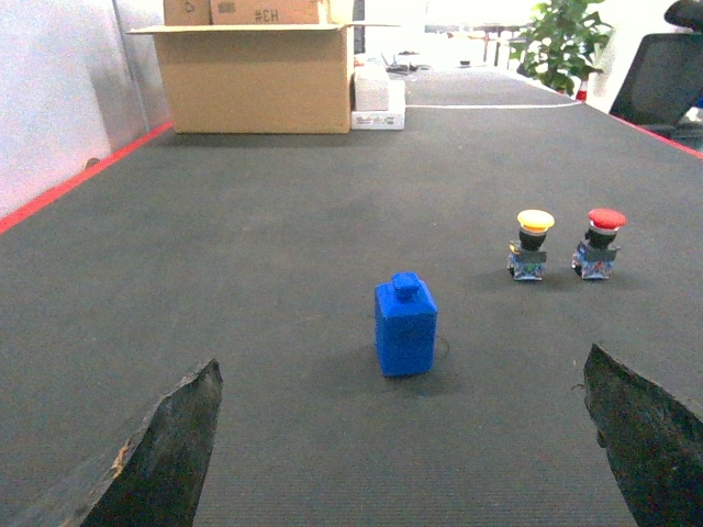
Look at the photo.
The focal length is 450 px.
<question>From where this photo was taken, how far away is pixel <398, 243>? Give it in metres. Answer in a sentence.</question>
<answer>The depth of pixel <398, 243> is 0.616 metres.</answer>
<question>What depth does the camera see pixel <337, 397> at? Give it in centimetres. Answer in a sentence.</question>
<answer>Pixel <337, 397> lies at roughly 37.5 centimetres from the camera.</answer>
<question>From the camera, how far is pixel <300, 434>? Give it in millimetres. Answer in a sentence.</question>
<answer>From where the picture was taken, pixel <300, 434> is about 345 millimetres away.</answer>
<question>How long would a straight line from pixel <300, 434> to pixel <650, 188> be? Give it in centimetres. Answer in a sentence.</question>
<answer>The actual distance between pixel <300, 434> and pixel <650, 188> is close to 78.0 centimetres.</answer>
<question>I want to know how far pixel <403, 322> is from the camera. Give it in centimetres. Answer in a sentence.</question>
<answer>Pixel <403, 322> is at a depth of 36.2 centimetres.</answer>
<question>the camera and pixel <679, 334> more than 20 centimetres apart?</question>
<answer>yes</answer>
